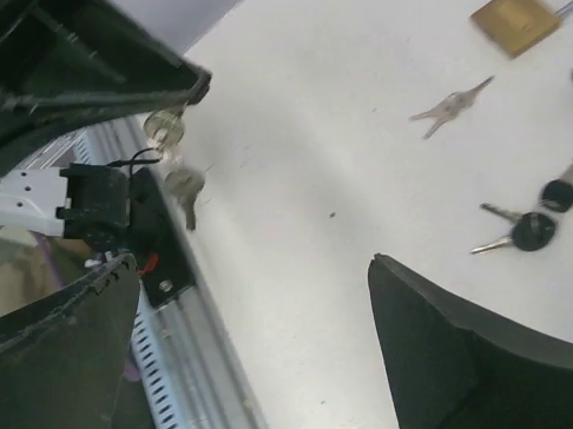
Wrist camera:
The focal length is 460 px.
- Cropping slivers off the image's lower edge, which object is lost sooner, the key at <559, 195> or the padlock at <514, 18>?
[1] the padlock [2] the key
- 2
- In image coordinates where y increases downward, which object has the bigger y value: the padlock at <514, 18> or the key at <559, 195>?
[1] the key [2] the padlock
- 1
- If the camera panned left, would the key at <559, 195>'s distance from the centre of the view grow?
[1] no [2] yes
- 2
